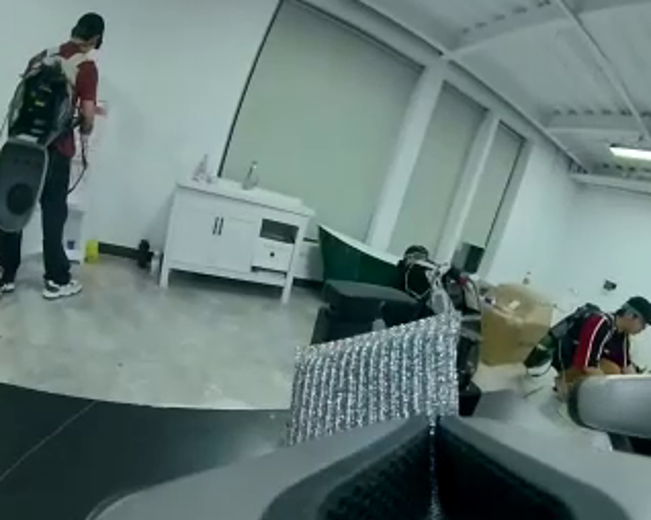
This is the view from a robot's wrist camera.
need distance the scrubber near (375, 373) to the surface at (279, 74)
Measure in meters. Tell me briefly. My estimate is 3.05 m.
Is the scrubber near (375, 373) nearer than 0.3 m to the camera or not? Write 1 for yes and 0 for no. 1
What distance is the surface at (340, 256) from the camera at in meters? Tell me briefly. The camera is 2.57 m from the surface at (340, 256).
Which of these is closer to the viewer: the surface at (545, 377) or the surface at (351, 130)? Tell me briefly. the surface at (545, 377)
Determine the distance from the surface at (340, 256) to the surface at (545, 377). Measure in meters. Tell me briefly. Roughly 2.12 m.
